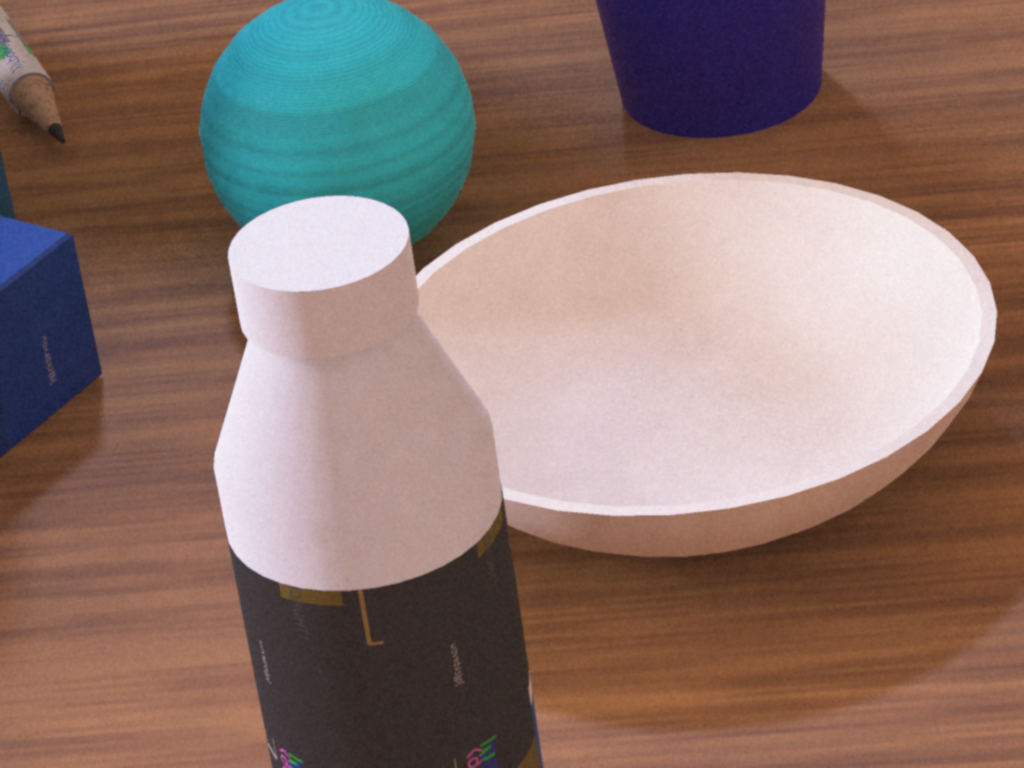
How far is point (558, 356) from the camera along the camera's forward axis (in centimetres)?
83.0

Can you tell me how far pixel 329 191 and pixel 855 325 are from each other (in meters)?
0.121

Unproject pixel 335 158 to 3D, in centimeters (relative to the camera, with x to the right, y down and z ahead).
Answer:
(-3.9, -4.9, 84.9)

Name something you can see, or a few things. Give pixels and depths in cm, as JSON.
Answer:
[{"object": "bottle", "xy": [366, 509], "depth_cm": 63.9}]

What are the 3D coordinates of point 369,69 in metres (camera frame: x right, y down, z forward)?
(-0.031, -0.069, 0.851)

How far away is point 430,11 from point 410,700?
0.363 m

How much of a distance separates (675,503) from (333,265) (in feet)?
0.570

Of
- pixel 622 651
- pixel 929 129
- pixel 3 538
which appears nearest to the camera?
pixel 622 651

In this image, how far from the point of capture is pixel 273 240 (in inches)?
25.18

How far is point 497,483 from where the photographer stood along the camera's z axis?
2.164 feet

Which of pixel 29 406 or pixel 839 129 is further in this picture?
pixel 839 129

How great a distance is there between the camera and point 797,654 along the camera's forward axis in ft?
2.449

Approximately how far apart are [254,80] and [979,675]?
225mm

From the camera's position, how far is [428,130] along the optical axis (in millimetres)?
856

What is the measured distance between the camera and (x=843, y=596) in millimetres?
760

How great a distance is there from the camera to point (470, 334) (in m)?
0.823

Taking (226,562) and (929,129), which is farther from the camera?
(929,129)

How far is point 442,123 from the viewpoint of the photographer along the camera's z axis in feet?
2.820
